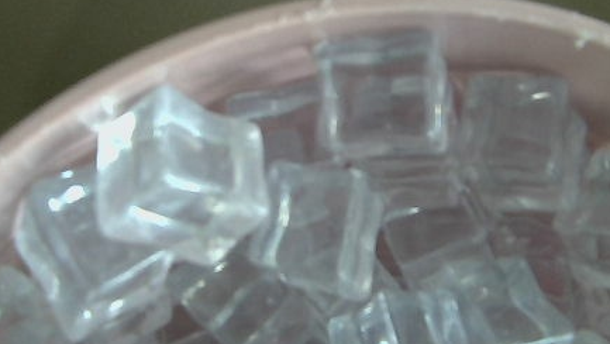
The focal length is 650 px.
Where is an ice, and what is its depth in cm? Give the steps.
Pixel: (179, 165)
Edge pixels: (98, 148), (267, 201)
Size in pixels = √((267 - 98)² + (201 - 148)²) = 177 px
True size ≈ 3.1 cm
Depth = focal length · true size / size in pixels = 650 · 3.1 / 177 = 11.4 cm
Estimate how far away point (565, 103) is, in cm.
12.8
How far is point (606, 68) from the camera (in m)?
0.114
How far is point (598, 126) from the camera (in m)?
0.134
